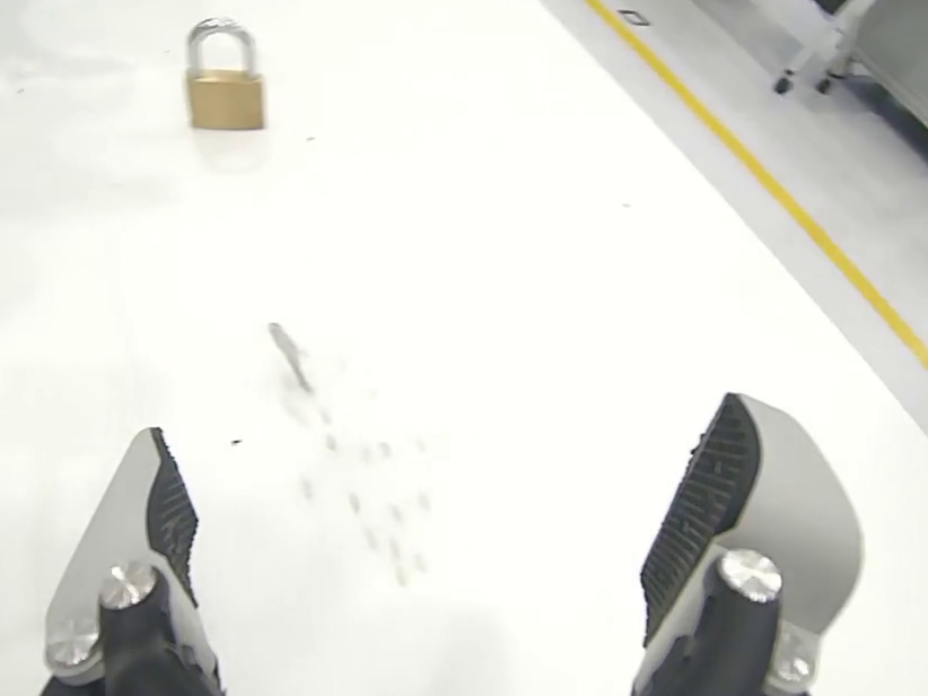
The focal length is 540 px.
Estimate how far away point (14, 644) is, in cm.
18.8
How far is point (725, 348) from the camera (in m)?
0.323
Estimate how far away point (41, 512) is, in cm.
21.0
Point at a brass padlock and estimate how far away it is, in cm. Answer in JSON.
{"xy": [228, 99], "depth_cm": 31.5}
